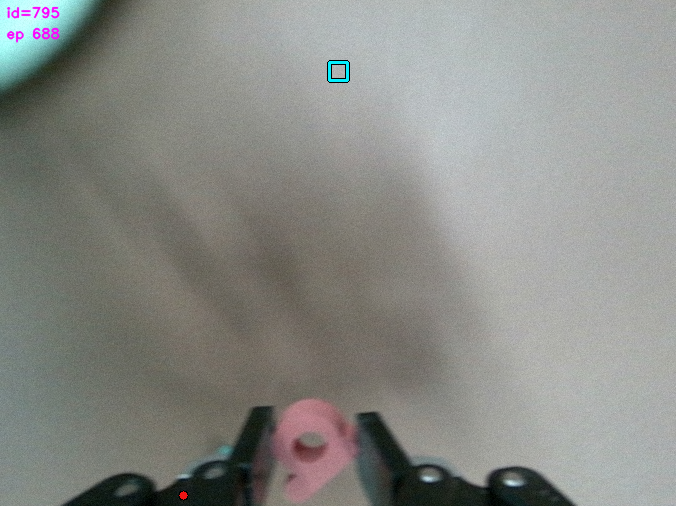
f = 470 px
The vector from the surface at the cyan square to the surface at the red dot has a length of 15 centimeters.
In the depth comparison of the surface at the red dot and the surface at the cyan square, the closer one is the surface at the red dot.
